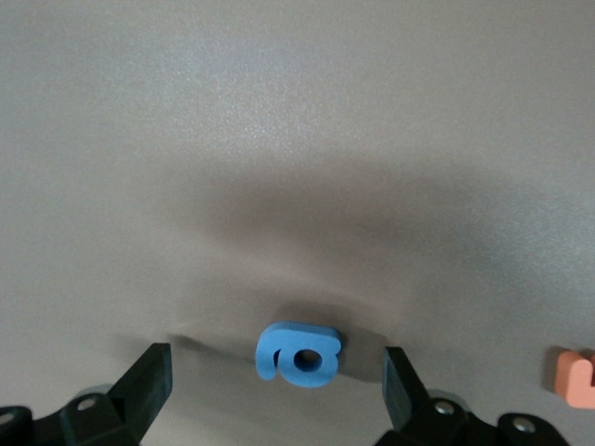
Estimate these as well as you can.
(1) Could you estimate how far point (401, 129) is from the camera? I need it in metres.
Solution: I'd estimate 0.134 metres.
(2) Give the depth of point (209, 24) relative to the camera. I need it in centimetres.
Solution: Somewhere near 13.2 centimetres.
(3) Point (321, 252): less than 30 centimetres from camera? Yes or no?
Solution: Yes
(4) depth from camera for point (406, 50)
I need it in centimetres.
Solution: 12.9 centimetres or so.
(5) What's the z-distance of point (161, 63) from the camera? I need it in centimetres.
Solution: Looks like 13.5 centimetres.
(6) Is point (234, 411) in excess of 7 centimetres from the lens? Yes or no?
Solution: Yes
